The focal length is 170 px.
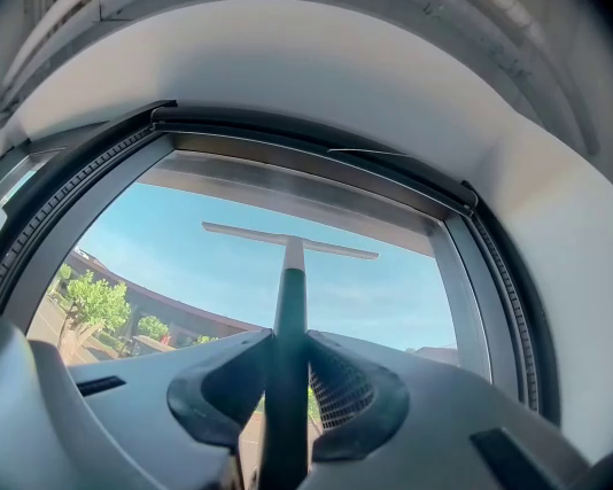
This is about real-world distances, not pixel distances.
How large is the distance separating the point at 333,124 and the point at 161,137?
40.1 cm

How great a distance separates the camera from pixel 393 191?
38.3 cm

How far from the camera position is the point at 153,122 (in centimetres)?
25.0

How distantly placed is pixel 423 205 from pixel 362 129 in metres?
0.240

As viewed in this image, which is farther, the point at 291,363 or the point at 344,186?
the point at 344,186

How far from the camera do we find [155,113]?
247 millimetres

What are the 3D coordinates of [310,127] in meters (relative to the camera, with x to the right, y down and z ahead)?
(0.012, -0.224, 0.297)

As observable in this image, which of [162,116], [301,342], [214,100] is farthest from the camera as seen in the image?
[214,100]

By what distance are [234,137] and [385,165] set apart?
0.959 ft

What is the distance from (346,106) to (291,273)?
0.402 metres

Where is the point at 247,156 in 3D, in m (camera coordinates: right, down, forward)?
(-0.134, -0.207, 0.362)

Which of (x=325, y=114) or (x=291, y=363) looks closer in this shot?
(x=291, y=363)

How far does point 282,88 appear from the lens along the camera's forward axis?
1.012 ft

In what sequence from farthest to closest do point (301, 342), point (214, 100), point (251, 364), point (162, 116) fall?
1. point (214, 100)
2. point (162, 116)
3. point (301, 342)
4. point (251, 364)

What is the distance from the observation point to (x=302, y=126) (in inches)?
11.60

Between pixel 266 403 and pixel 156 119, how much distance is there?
51.0 centimetres

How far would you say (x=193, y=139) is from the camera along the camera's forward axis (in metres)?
0.325

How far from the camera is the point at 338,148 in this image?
0.955ft

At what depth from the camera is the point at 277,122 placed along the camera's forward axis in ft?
0.946

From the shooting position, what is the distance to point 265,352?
9.0cm

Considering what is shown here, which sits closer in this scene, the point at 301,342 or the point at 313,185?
the point at 301,342

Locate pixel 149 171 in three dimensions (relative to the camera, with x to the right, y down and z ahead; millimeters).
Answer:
(-348, -169, 283)

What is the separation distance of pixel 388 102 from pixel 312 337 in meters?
0.462
